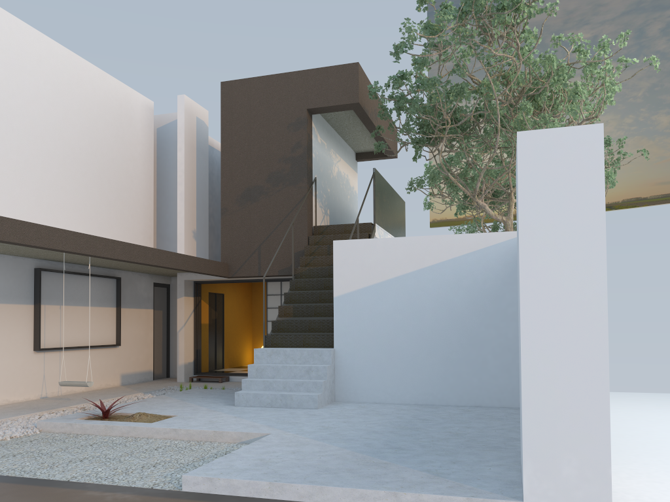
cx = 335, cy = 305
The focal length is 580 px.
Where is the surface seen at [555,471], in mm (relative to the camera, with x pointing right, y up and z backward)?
(1302, -983, -3417)

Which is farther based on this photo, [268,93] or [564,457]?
[268,93]

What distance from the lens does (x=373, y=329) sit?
310 inches

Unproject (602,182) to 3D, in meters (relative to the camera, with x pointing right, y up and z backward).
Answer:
(1.57, 0.72, -3.39)

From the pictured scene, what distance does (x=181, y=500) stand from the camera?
19.8 feet

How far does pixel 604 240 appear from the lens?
3.37 meters

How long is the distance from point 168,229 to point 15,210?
4.16 meters

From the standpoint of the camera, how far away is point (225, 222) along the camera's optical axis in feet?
36.0

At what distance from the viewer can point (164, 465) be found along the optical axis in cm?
488

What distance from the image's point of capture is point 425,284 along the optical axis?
7694mm

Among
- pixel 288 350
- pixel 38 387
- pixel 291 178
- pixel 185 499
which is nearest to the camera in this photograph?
pixel 185 499

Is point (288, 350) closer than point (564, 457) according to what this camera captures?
No

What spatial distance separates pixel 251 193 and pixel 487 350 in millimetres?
5579

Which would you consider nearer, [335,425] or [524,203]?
[524,203]

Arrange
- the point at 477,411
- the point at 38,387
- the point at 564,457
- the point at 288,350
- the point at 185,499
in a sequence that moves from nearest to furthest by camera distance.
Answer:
the point at 564,457, the point at 185,499, the point at 477,411, the point at 288,350, the point at 38,387

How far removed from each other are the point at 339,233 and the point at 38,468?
685 centimetres

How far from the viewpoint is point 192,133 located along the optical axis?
39.2 ft

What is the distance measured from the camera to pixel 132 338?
11.2 m

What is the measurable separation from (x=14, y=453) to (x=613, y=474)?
6.55 m

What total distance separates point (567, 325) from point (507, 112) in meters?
6.95

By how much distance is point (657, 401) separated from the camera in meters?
13.2

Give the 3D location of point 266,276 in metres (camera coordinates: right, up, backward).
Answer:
(-1.30, 0.55, -10.95)

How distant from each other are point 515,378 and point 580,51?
15.3ft
